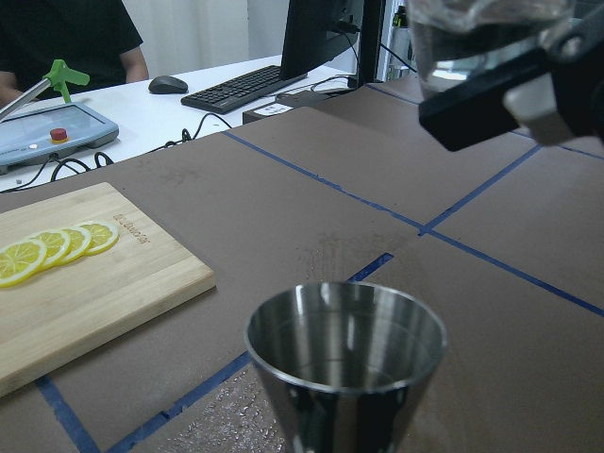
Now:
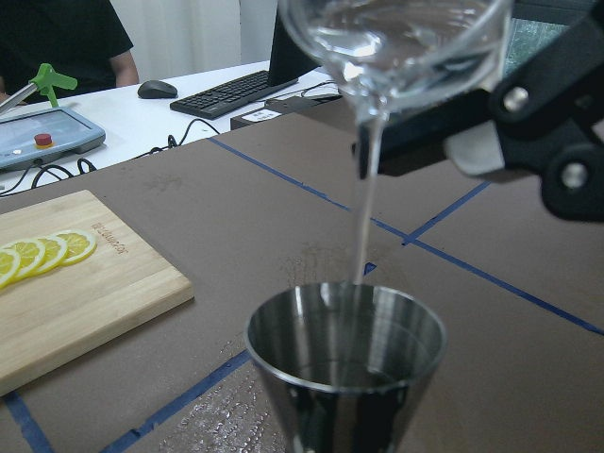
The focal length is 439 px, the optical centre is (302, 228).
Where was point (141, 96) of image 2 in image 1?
[151, 92]
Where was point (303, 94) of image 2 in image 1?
[313, 89]
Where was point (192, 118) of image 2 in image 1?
[205, 113]
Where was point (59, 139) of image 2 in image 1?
[74, 134]
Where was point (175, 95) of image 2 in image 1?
[185, 90]
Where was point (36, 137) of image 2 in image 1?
[51, 132]
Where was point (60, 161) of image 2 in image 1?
[77, 155]
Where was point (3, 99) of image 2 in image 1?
[16, 96]
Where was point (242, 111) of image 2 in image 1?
[253, 106]
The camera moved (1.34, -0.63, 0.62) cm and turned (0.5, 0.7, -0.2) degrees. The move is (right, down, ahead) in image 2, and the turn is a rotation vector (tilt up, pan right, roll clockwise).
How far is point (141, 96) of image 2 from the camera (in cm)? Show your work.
Same point in image 1: (151, 92)
Lens distortion: small
Without the rotation = (151, 92) rotated by (-0.5, -0.7, 0.2) degrees = (146, 95)
Parallax in x = 146 - 141 = 5 px, too small to triangulate
Depth by eye: about 121.7 cm
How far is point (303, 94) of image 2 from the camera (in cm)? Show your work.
Same point in image 1: (313, 89)
Lens distortion: small
Without the rotation = (313, 89) rotated by (-0.5, -0.7, 0.2) degrees = (308, 93)
Parallax in x = 308 - 303 = 5 px, too small to triangulate
Depth by eye: about 128.3 cm
